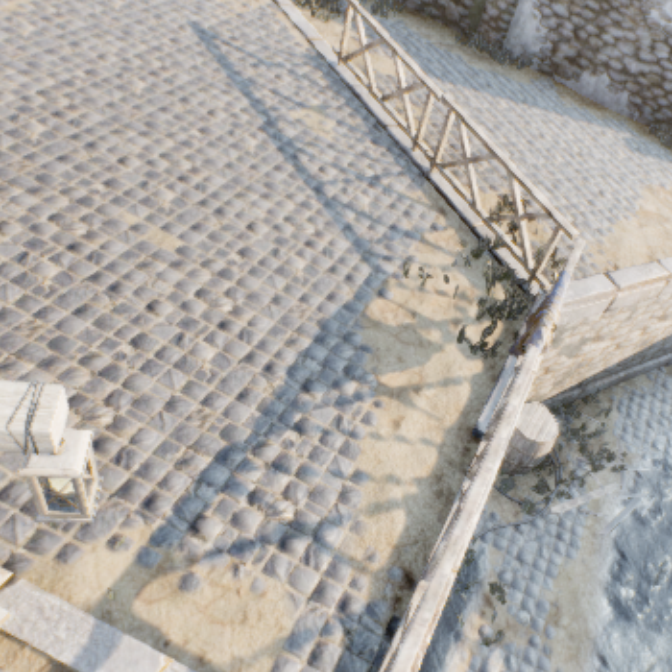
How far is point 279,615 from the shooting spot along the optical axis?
5287 millimetres

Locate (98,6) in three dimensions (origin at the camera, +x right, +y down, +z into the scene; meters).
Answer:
(-3.98, -5.68, 12.30)

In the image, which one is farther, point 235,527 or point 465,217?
point 465,217

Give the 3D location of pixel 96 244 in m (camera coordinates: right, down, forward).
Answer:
(-2.75, -1.03, 8.10)

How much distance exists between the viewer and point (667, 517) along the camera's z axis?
34.7 ft

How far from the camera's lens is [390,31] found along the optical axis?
14757 mm

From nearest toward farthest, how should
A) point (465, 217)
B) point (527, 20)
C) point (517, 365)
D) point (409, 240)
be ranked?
point (517, 365) → point (409, 240) → point (465, 217) → point (527, 20)

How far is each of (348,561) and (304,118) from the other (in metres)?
8.05

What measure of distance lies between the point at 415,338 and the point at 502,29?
10.6 m

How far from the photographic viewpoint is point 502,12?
14.8 m

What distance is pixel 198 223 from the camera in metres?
8.72

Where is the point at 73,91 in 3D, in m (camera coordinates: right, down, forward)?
(-3.71, -3.52, 10.27)

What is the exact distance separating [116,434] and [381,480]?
2609mm

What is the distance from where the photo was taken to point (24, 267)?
7.63 m

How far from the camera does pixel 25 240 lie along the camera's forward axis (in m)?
7.92

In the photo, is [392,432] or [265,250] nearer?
[392,432]

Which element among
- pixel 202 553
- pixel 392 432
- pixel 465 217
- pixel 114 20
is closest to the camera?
pixel 202 553

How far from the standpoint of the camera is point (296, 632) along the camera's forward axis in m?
5.20

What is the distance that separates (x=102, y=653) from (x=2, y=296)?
406 centimetres

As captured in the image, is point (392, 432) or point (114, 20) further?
point (114, 20)

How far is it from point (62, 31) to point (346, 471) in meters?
9.14

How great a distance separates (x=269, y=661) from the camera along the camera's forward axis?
5.02 metres

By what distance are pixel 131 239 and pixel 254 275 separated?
4.96ft
